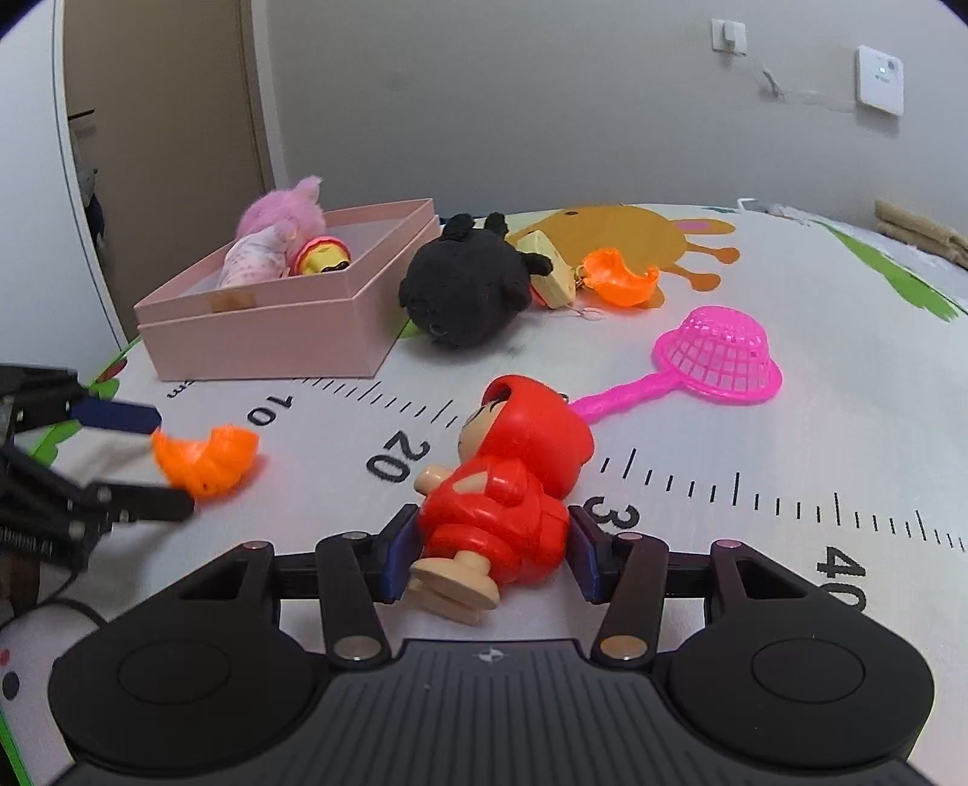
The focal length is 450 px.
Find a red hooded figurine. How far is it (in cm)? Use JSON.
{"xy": [492, 522], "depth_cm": 10.7}
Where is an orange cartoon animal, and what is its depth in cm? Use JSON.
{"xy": [647, 238], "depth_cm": 38.0}
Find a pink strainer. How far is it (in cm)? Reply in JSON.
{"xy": [717, 356], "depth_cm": 22.3}
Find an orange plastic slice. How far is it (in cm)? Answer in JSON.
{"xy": [210, 468], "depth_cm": 17.5}
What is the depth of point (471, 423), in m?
0.13
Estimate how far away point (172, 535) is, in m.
0.17
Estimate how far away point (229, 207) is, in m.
1.28
